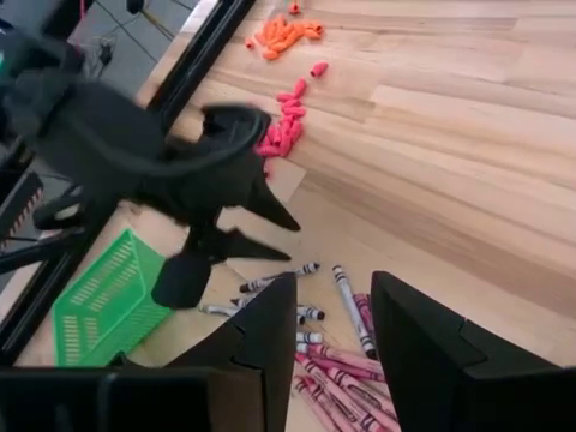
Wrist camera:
In the photo, the grey-white crayon near (342,281) is found to the right of the gripper.
Laterally, the pink crayon near (353,359) lies away from the gripper tips by 30 mm right.
Projected onto the approach axis, the distance from the fingertips to the pink crayon near (353,359) comes to 150 mm.
From the lens, the red crayon near (325,364) is about 317 mm away.
To be level with the grey-white crayon near (342,281), the gripper must still advance 208 mm.
